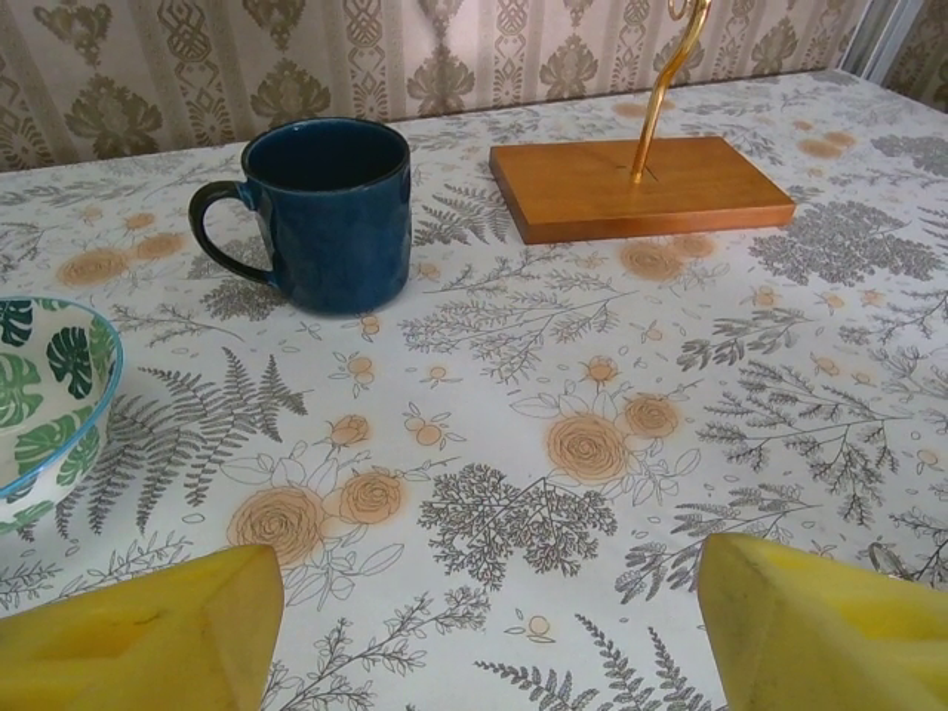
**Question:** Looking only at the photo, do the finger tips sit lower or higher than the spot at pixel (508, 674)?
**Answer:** higher

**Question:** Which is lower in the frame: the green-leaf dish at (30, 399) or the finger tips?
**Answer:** the finger tips

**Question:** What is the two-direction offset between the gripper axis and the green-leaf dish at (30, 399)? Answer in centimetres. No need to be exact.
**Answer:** left 21 cm; down 6 cm

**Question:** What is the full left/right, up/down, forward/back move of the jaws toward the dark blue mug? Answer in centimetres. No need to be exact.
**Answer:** left 8 cm; up 1 cm; forward 22 cm

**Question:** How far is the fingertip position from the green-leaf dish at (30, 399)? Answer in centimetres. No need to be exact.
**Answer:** about 28 cm

